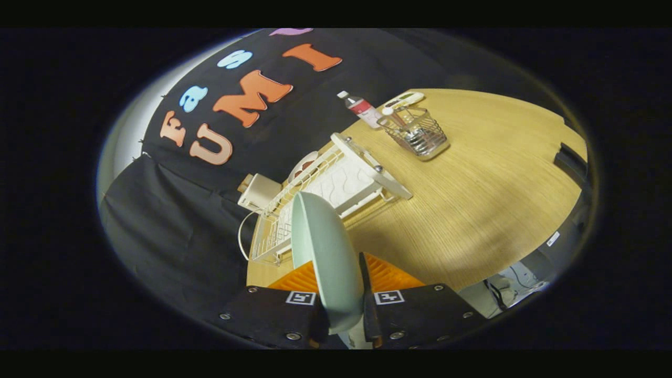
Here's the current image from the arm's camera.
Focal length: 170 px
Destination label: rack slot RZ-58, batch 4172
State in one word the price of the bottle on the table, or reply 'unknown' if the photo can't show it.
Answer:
Unknown
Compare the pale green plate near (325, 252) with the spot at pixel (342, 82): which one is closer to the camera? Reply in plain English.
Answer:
Pretty sure it's the pale green plate near (325, 252).
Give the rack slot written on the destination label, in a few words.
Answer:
Rack slot RZ-58
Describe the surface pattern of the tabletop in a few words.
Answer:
Light wood grain
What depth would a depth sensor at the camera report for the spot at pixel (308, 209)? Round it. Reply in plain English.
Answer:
The spot at pixel (308, 209) sits about 11 centimetres away.
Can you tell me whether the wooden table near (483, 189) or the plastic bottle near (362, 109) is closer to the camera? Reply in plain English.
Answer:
I'd say the wooden table.
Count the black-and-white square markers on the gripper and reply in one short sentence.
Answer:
There are two square markers on the gripper.
